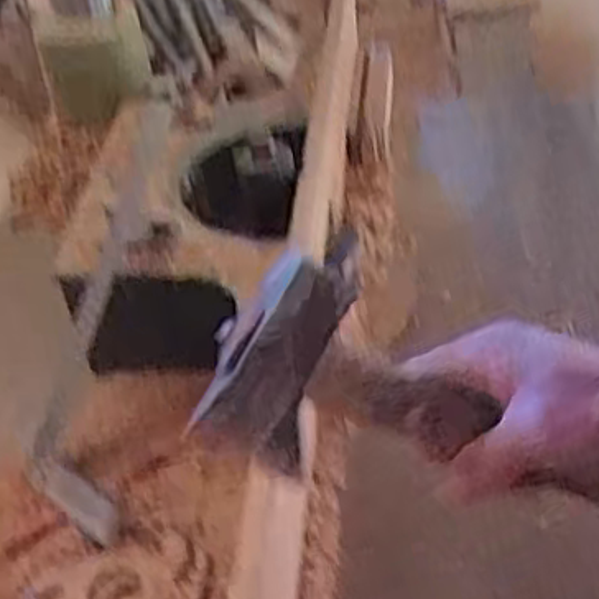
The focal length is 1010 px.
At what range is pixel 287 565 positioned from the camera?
580 millimetres

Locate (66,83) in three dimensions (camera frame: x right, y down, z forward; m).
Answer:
(-0.244, -0.227, 1.146)

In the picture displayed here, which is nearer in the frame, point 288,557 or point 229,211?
point 288,557

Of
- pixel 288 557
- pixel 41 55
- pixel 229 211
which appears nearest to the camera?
pixel 288 557

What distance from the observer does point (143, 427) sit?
788 mm

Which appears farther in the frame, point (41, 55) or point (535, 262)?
point (41, 55)

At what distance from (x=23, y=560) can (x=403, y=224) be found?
43.7 centimetres

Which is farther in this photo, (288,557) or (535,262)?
(535,262)

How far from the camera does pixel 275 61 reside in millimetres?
1987

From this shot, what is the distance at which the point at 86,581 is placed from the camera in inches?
26.74

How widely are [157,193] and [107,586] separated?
0.306 metres

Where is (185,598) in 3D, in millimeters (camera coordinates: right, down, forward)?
(-75, 197, 662)

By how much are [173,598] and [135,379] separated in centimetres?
23.4

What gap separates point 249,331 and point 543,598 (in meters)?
0.340

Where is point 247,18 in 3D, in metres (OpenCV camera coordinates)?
(-0.079, -0.450, 1.713)

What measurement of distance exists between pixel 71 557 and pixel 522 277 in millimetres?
438

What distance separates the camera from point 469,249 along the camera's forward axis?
0.920 meters

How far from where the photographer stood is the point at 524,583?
65.5 cm

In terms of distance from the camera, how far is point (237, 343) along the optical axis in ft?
1.429

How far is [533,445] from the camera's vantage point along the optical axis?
0.451 meters

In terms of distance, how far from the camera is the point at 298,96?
1.052 metres

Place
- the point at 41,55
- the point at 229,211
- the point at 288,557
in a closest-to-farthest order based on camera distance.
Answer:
the point at 288,557
the point at 229,211
the point at 41,55
